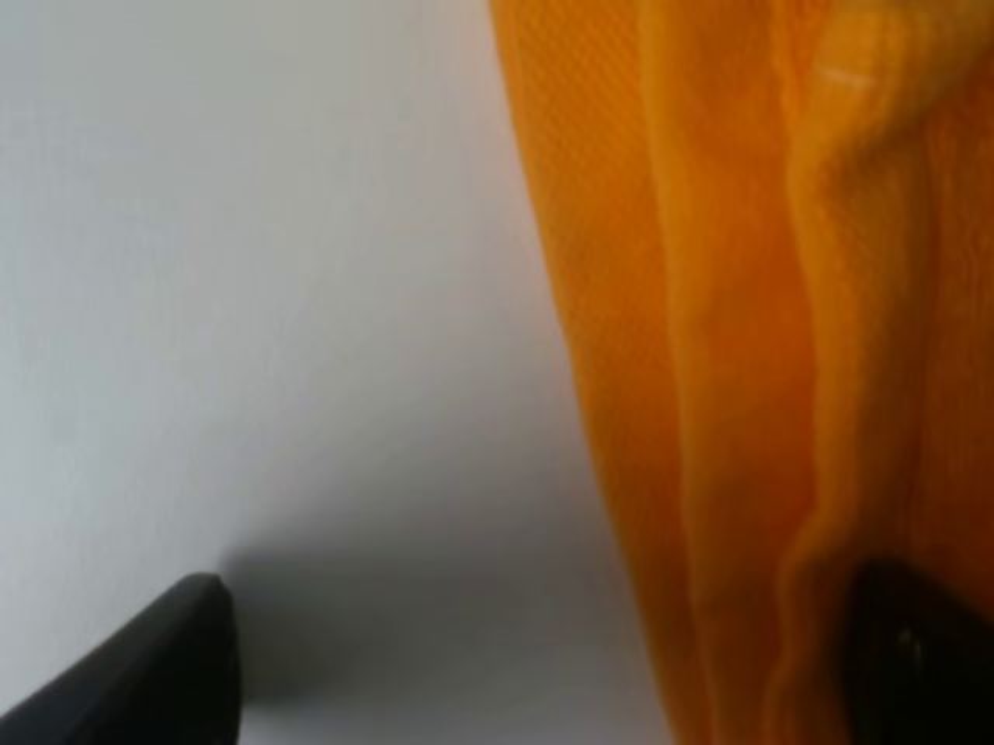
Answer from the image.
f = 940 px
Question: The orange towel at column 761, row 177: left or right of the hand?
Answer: Looks like right.

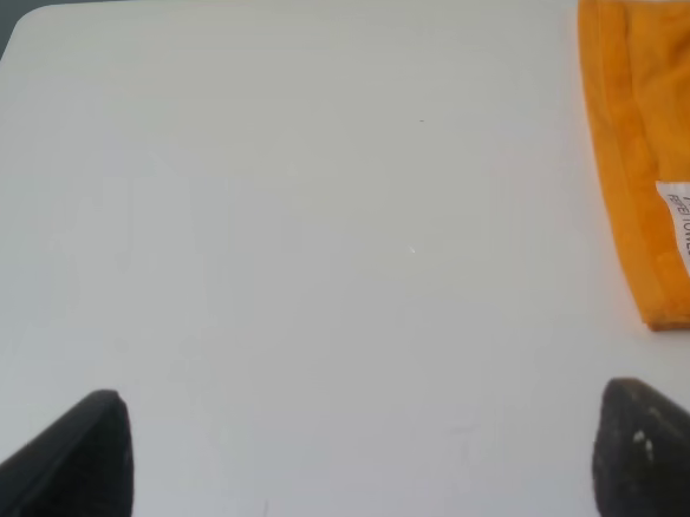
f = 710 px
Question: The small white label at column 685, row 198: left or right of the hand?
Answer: Looks like right.

